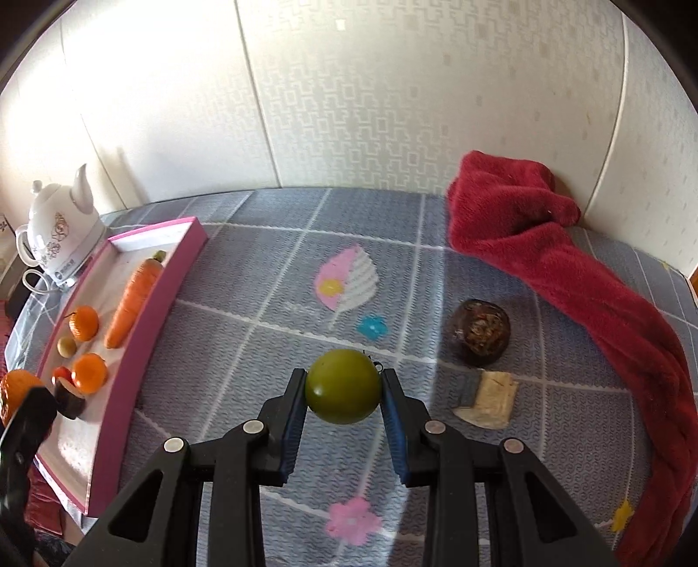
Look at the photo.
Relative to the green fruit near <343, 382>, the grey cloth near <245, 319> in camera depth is farther.
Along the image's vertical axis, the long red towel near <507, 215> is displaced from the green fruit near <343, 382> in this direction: up.
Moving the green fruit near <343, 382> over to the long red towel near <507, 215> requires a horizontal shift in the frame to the right.
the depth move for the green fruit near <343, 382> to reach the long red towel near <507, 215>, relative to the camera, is farther
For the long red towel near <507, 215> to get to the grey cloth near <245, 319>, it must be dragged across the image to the left.
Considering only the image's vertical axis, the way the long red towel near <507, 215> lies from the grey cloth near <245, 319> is up.
